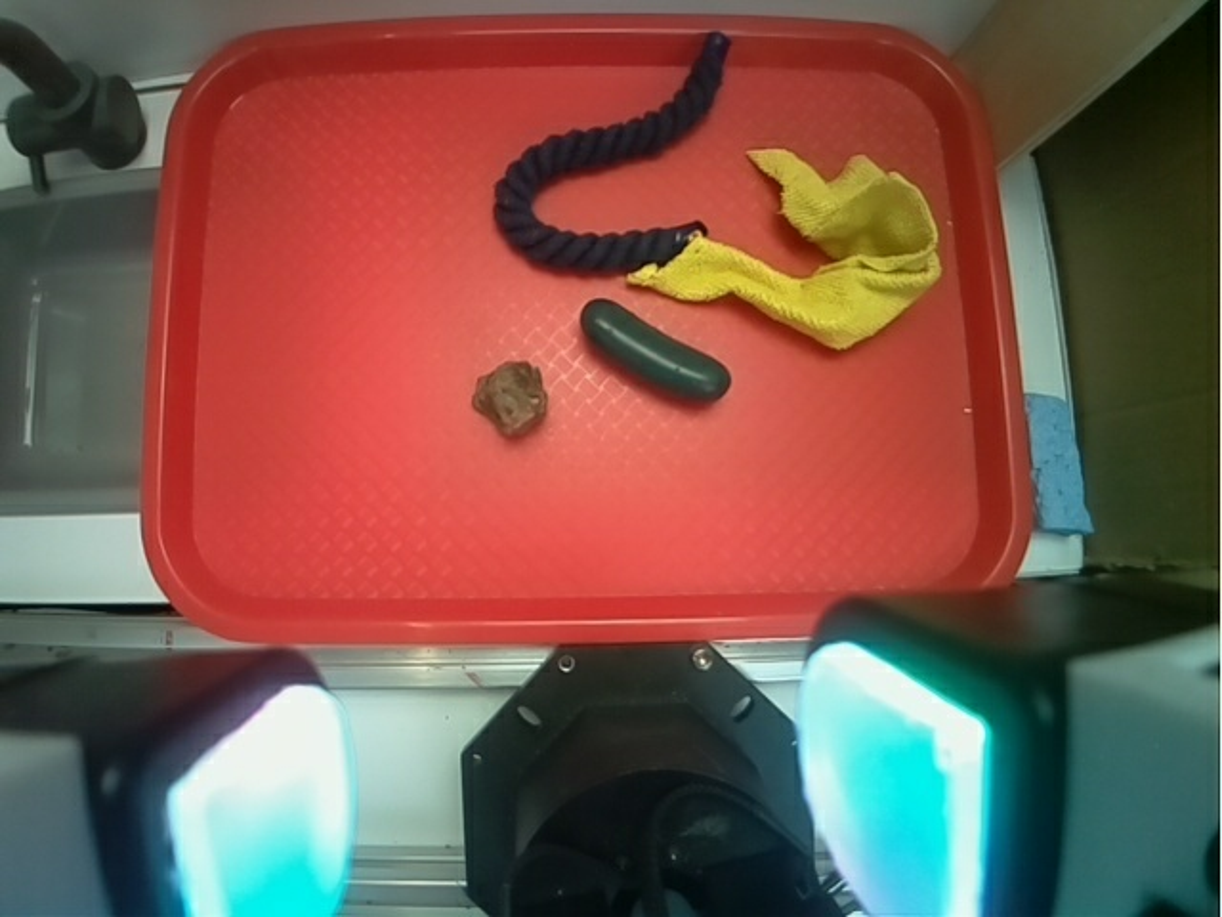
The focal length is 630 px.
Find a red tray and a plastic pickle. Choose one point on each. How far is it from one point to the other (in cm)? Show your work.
Red tray: pixel (289, 556), depth ≈ 28.7 cm
Plastic pickle: pixel (653, 352), depth ≈ 27.4 cm
Gap across the image ≈ 19.0 cm
Depth gap = 28.7 − 27.4 = 1.3 cm
Straight-line distance = √(gap across the image² + depth gap²) = √(19.0² + 1.3²) = 19.0 cm
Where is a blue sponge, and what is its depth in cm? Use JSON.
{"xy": [1056, 469], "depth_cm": 29.4}
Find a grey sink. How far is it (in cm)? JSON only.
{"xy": [58, 344], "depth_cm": 31.2}
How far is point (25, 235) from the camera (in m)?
0.315
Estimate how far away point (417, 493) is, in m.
0.289
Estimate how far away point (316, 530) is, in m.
0.288
